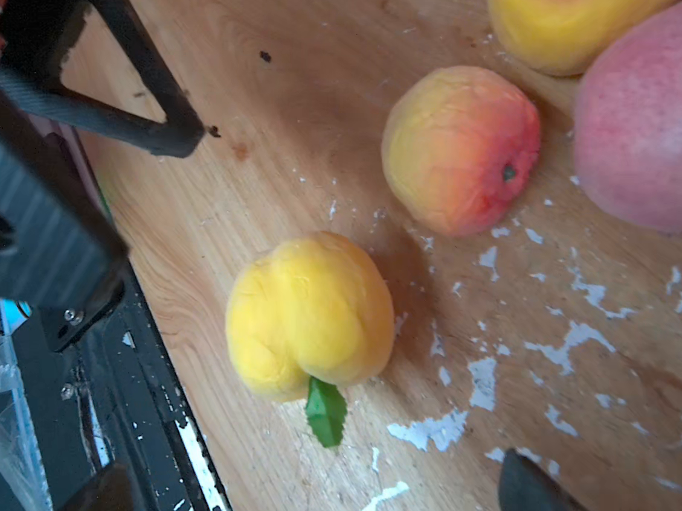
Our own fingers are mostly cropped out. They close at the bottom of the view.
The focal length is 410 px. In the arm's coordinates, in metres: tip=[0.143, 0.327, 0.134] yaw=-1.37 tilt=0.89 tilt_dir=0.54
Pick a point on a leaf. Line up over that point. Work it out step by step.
Leaf: pixel (327, 414)
Where the gripper would land: (411, 446)
Gap right in the image: about -0.024 m
Gap up in the image: about 0.014 m
Image right, in the arm's axes = (cos(yaw), sin(yaw)) = (cos(-1.37), sin(-1.37)) = (0.199, -0.980)
Image up, in the arm's axes = (-sin(yaw), cos(yaw)) = (0.980, 0.199)
Move = gap right * image right + gap up * image up = -0.024 * (0.199, -0.980) + 0.014 * (0.980, 0.199) = (0.009, 0.026) m
New position = tip + move = (0.143, 0.327) + (0.009, 0.026) = (0.152, 0.353) m
Distance to move = sqrt(0.009^2 + 0.026^2) = 0.028 m
Lined up to begin with (within 0.02 m)? 0.028 >= 0.02, so no
